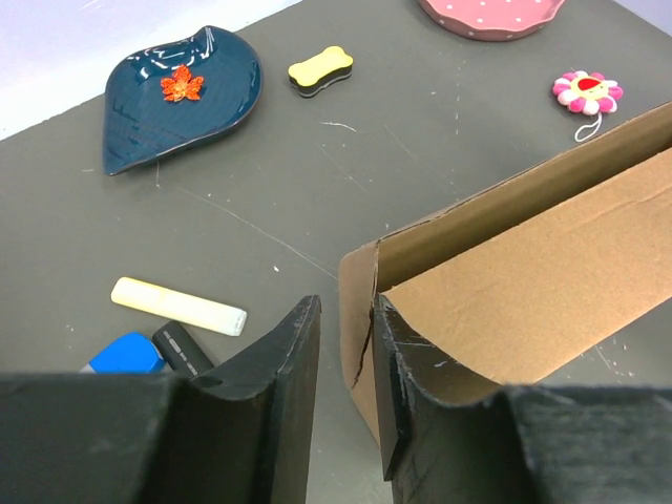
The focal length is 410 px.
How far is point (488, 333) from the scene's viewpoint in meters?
0.165

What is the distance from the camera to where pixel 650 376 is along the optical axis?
34.2 cm

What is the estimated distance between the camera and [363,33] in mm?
515

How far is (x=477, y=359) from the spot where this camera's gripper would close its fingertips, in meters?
0.058

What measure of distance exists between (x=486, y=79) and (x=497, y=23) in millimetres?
94

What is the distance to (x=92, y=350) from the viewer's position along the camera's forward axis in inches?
13.47

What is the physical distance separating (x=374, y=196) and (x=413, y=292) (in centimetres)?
25.5

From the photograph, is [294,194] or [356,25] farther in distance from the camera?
[356,25]

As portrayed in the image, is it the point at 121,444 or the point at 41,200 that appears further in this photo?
the point at 41,200

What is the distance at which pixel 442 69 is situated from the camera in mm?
490

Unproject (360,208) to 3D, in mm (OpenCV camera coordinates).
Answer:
(19, -44, 406)

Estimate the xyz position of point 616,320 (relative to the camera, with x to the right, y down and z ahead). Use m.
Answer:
(0.116, 0.028, 0.170)

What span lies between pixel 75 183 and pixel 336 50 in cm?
31.7

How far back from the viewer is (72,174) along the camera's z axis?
417mm

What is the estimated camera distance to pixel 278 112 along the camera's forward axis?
17.95 inches

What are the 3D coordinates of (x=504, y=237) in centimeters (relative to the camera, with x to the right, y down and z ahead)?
(7.2, -0.7, 18.1)

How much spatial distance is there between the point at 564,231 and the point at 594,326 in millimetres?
43

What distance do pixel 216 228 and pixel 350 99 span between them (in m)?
0.212

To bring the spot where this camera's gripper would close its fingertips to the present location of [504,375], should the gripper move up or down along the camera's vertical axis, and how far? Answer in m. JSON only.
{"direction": "down", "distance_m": 0.029}

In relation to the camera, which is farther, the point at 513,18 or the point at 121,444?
the point at 513,18

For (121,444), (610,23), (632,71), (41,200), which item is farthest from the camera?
(610,23)

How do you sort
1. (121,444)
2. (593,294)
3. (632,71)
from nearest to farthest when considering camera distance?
(121,444), (593,294), (632,71)

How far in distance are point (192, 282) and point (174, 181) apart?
11.6 centimetres

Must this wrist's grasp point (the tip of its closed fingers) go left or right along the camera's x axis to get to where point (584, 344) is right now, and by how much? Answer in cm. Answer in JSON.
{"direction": "right", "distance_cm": 9.9}

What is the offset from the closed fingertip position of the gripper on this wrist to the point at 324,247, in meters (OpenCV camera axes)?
(-0.016, -0.024, 0.238)

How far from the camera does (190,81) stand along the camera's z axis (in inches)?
17.94

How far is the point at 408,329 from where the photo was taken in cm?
11.0
